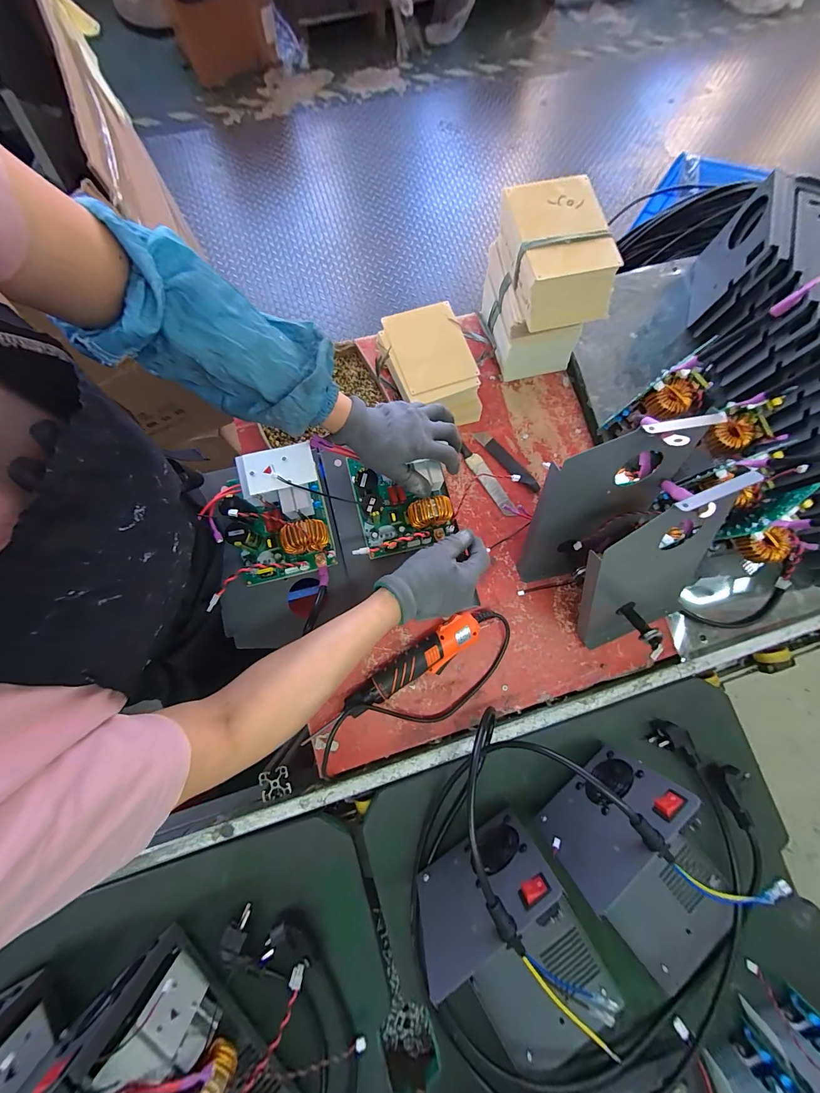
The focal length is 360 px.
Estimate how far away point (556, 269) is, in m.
0.469
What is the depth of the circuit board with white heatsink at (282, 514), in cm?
45.3
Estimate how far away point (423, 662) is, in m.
0.511
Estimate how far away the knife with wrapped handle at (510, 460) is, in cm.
62.1
